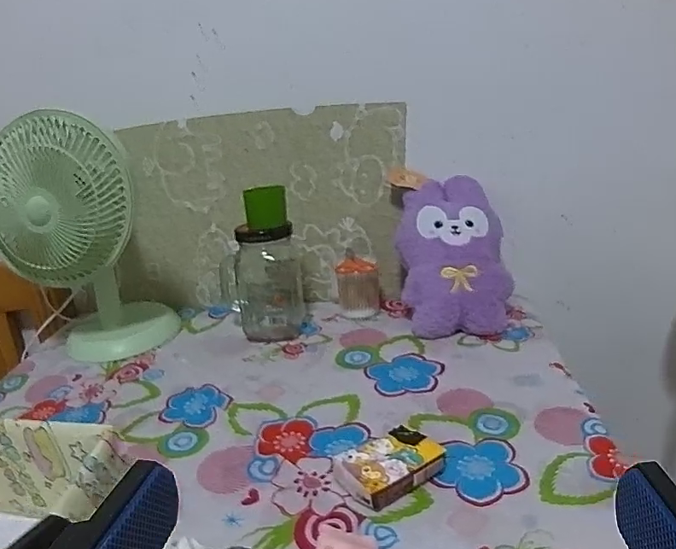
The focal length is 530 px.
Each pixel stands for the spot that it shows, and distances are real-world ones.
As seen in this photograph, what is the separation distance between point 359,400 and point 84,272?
1.196 ft

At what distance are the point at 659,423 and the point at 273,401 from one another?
72.7 cm

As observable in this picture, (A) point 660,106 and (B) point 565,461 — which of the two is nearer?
(B) point 565,461

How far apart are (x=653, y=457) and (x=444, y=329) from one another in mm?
584

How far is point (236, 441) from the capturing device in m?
0.449

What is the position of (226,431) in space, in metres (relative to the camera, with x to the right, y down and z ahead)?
(-0.106, 0.144, 0.467)

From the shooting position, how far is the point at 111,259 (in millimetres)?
594

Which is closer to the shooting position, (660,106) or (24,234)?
(24,234)

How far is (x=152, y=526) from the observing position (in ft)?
0.309

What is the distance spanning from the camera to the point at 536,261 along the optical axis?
0.744 meters

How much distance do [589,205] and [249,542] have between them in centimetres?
64.9

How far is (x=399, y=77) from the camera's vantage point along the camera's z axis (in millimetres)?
687

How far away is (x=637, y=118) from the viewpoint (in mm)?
667

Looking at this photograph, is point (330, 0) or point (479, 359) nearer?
point (479, 359)

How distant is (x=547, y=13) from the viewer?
0.637m

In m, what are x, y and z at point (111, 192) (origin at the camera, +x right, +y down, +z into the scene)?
(-0.257, -0.095, 0.552)

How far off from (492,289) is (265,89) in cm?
41.2

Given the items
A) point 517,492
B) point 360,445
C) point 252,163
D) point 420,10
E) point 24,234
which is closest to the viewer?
point 517,492

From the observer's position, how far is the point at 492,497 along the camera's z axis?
0.349m

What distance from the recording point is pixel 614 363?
779 millimetres

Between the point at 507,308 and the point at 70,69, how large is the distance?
756 millimetres

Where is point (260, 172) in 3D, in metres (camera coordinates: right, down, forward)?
(-0.112, -0.146, 0.743)

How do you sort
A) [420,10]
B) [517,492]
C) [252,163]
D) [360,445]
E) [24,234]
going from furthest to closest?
[252,163], [420,10], [24,234], [360,445], [517,492]
